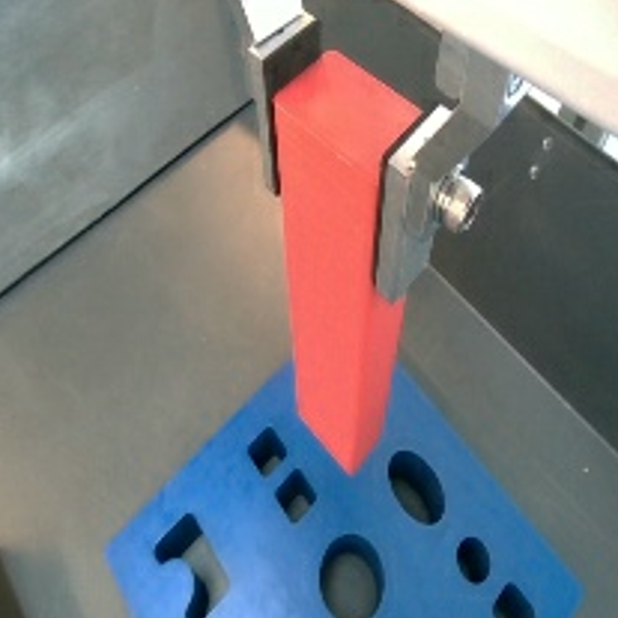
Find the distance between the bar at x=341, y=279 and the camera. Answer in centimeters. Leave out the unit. 14.9
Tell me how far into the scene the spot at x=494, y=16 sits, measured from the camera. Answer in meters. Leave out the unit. 0.075
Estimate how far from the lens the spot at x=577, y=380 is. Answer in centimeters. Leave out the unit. 39.3
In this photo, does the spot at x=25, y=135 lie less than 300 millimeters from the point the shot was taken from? no
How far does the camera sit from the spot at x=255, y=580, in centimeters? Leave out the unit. 30.8
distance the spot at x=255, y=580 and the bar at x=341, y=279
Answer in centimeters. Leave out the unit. 21.9
